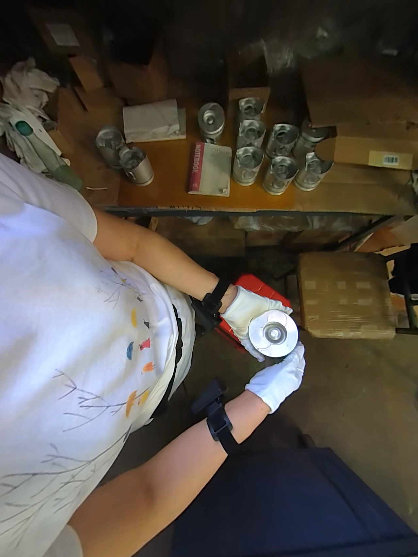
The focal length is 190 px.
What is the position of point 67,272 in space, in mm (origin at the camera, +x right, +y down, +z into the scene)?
(-123, -5, 164)

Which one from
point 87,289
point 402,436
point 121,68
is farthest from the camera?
point 402,436

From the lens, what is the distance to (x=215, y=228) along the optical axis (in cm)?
113.7

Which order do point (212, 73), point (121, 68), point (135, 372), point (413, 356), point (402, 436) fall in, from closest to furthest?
1. point (135, 372)
2. point (121, 68)
3. point (212, 73)
4. point (402, 436)
5. point (413, 356)

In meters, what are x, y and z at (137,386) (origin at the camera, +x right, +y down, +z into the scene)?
(-0.080, 0.121, 0.213)

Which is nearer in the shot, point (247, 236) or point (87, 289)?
point (87, 289)

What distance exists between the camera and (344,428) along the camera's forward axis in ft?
3.61

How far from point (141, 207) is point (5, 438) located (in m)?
0.67

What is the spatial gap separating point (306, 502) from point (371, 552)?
7.26 inches

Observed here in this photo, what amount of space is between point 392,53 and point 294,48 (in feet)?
1.18

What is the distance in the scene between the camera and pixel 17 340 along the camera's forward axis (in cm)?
13.3

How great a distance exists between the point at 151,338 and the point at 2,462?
0.15 meters

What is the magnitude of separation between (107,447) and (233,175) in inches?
28.52

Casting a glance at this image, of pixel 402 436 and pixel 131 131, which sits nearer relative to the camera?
pixel 131 131

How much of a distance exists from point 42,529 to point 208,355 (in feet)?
3.69

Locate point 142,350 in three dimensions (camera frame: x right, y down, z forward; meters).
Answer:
(-0.083, 0.089, 0.235)

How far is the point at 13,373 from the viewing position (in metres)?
0.13

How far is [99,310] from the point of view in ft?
0.60

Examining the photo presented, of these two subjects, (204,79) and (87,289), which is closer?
(87,289)

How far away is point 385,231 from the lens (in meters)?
1.18

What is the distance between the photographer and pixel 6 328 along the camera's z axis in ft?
0.42

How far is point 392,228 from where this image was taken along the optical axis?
1163 millimetres

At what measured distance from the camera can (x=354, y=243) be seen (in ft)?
3.21
